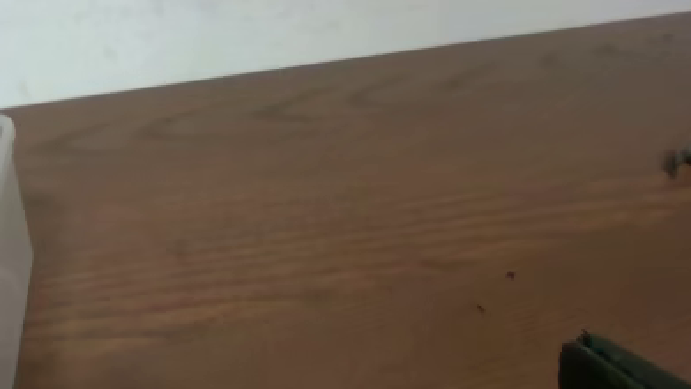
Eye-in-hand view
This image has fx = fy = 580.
Query: Compute the depth of the spot at [140, 158] in camera coordinates. No need to be exact.
Result: 47 cm.
Query: The spot at [541, 96] — depth? No need to be exact.
Result: 59 cm.
Query: Is the spot at [356, 151] or is the spot at [318, 297] the farther one from the camera?
Result: The spot at [356, 151].
Query: does the camera sit more than 30 cm from the spot at [103, 101]
Result: Yep.
Query: distance the spot at [356, 151] and the spot at [531, 244]
No need to be exact.
Result: 16 cm.
Query: What is the distance between the spot at [318, 297] and the spot at [645, 294], measured point to point? No need to be exact.
Result: 19 cm.
Query: The spot at [103, 101] is how far from the spot at [541, 96]? No need to be exact.
Result: 44 cm.
